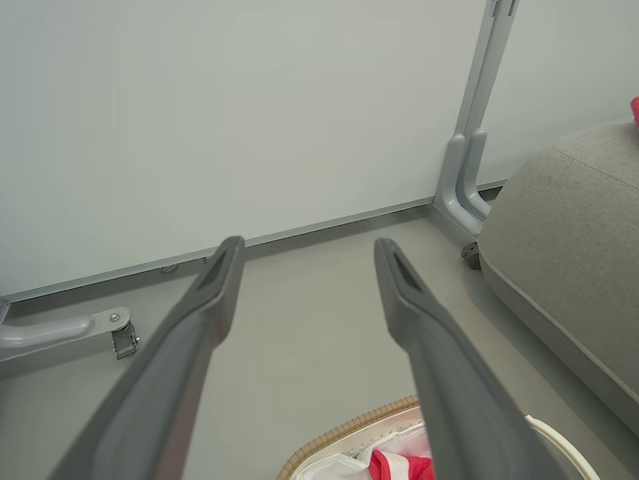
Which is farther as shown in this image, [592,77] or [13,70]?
[592,77]

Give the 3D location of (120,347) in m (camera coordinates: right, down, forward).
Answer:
(-0.321, 0.175, 0.506)

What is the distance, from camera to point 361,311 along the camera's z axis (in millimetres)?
634

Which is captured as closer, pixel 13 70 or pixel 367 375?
pixel 13 70

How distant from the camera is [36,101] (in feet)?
1.271

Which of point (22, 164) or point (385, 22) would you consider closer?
point (22, 164)

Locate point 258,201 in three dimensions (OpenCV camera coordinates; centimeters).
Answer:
(-11.6, -7.4, 61.9)

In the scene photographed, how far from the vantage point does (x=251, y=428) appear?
0.470 metres

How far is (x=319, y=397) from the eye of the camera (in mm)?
507

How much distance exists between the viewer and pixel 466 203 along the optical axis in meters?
0.796

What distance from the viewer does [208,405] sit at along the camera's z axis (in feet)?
1.604

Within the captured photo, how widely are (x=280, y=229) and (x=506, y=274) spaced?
1.375 feet

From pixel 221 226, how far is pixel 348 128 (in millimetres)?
305

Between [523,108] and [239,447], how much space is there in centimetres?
87.8

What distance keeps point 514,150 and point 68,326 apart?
1012mm

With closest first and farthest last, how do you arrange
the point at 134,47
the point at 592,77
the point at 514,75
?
the point at 134,47 → the point at 514,75 → the point at 592,77

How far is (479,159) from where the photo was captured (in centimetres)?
77.4

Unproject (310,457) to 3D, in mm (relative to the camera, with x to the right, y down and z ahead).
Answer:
(-9, 216, 324)

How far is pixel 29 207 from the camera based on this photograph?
461 millimetres

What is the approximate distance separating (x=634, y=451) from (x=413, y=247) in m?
0.477

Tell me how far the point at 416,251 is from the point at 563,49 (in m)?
0.532

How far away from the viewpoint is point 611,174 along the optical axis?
1.340 feet

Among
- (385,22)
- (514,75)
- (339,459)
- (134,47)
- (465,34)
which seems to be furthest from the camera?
(514,75)
